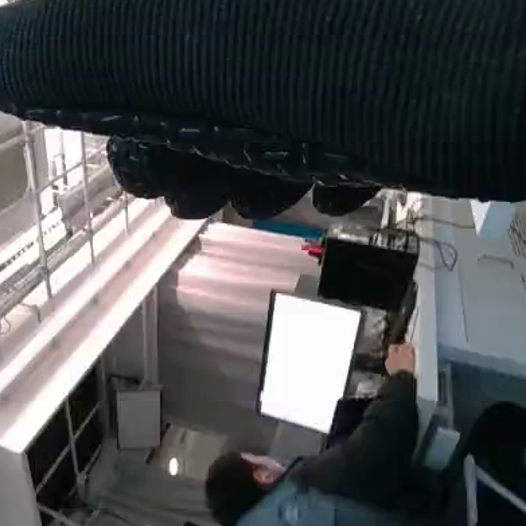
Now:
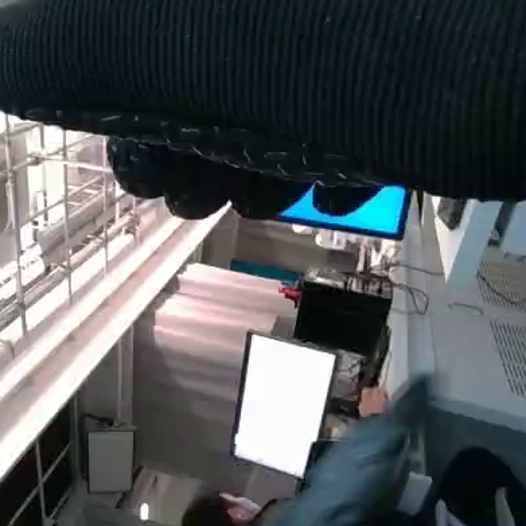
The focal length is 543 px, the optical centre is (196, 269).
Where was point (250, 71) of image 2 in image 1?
on the gripper
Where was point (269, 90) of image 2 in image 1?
on the gripper
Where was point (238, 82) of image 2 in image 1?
on the gripper
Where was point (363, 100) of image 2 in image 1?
on the gripper
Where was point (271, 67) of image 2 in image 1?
on the gripper
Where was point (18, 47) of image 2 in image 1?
on the gripper
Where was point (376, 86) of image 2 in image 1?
on the gripper
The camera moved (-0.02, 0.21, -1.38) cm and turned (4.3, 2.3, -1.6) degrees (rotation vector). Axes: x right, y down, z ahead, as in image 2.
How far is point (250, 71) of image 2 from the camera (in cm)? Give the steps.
Match in image 1: it moves with the camera, so can't triangulate
Estimated depth: about 6.2 cm
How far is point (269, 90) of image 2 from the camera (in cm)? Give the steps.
Match in image 1: it moves with the camera, so can't triangulate
Estimated depth: about 6.2 cm
